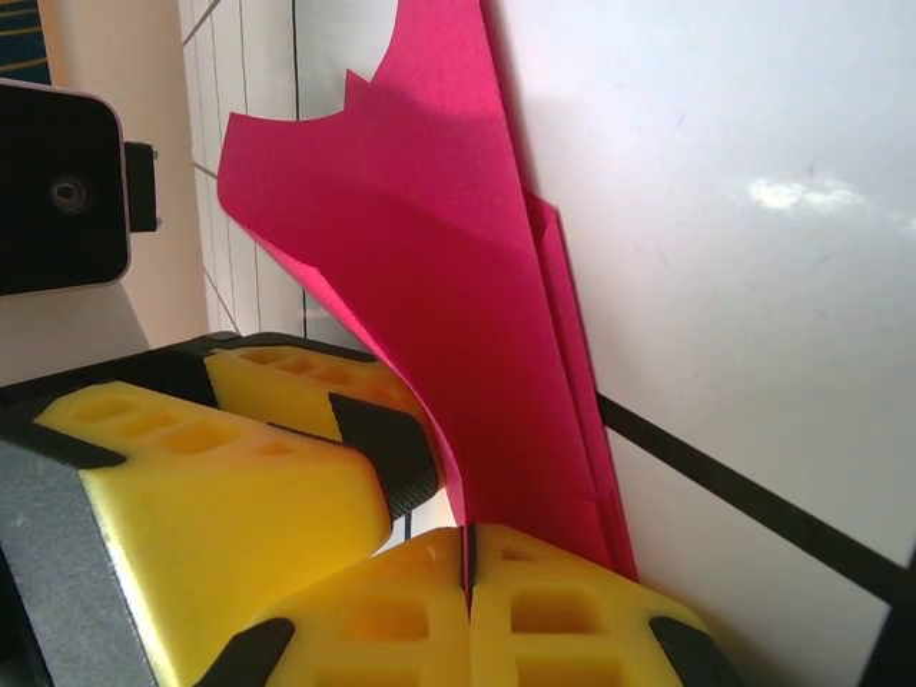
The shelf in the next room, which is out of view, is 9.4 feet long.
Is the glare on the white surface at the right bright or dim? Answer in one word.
Bright

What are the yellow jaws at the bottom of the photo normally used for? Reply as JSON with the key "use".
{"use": "gripping and holding objects"}

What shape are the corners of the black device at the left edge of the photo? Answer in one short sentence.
The corners of the black device are rounded.

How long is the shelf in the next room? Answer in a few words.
9.4 feet long

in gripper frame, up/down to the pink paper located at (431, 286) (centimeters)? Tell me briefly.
Estimate: 3.6 centimeters up.

